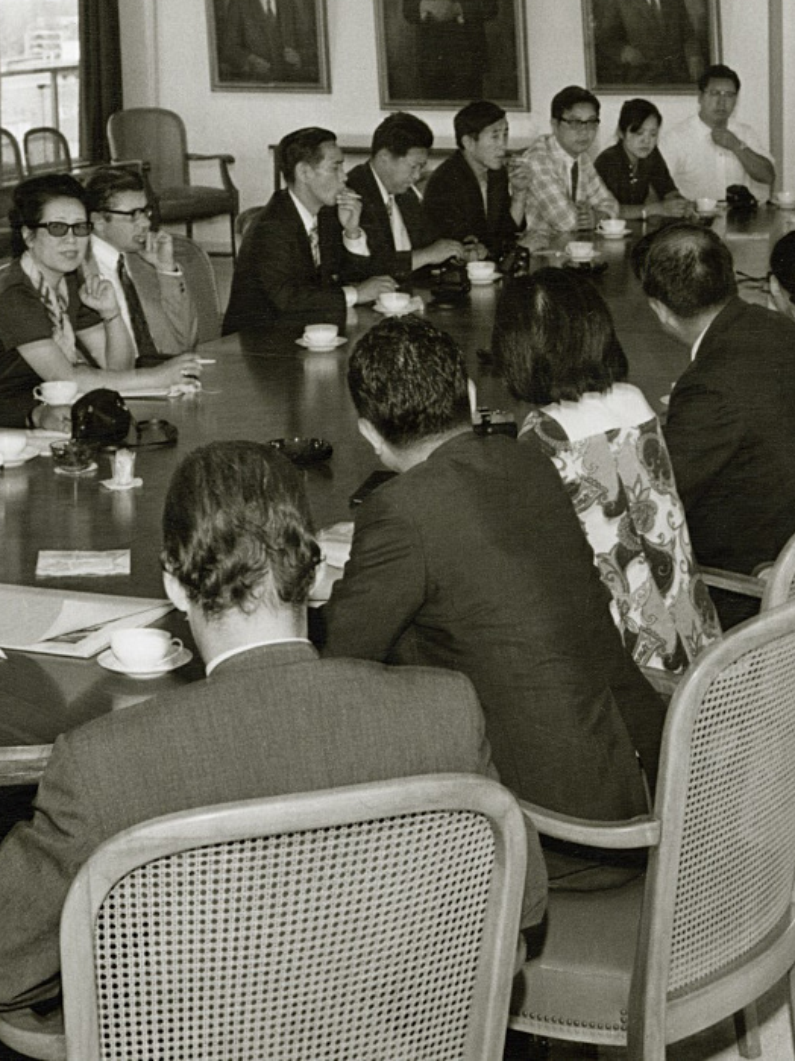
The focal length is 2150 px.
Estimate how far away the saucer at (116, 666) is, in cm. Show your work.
Edges: (100, 667), (194, 654)
Real size ≈ 13.7 cm
Size in the image = √((194 − 100)² + (667 − 654)²) = 95 px
Distance = focal length × real size ÷ size in the image = 2150 × 13.7 ÷ 95 = 310.1 cm
